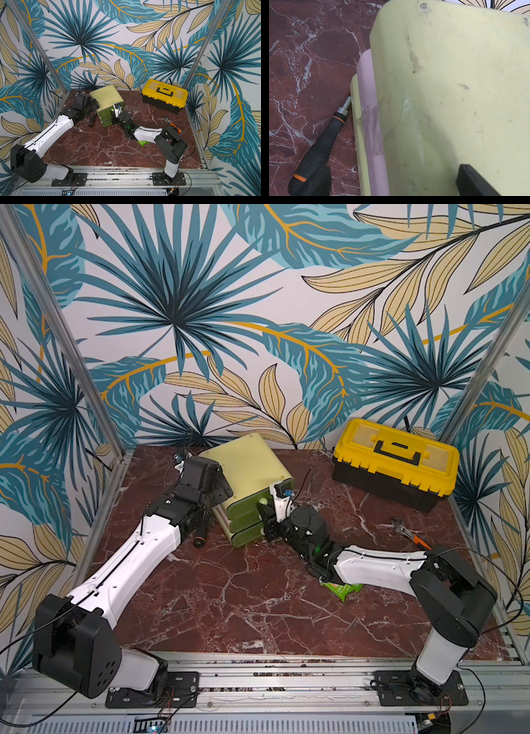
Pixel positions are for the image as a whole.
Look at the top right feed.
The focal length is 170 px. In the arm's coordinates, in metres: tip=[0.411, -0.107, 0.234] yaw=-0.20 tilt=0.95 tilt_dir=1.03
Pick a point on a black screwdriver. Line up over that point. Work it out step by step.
Black screwdriver: at (321, 143)
Where the gripper would land: (387, 170)
Gap right in the picture ≈ -0.033 m
Gap up in the picture ≈ 0.024 m
Picture right, in the arm's axes = (cos(yaw), sin(yaw)) = (cos(-0.20), sin(-0.20)) = (0.980, -0.199)
Picture up, in the arm's axes = (-sin(yaw), cos(yaw)) = (0.199, 0.980)
Move = gap right × picture right + gap up × picture up = -0.033 × (0.980, -0.199) + 0.024 × (0.199, 0.980) = (-0.028, 0.030) m
Goal = tip + move = (0.411, -0.107) + (-0.028, 0.030) = (0.383, -0.077) m
Length of the move = √((-0.028)² + 0.030²) = 0.041 m
Lined up before moving (within 0.02 m)? 0.041 ≥ 0.02, so no
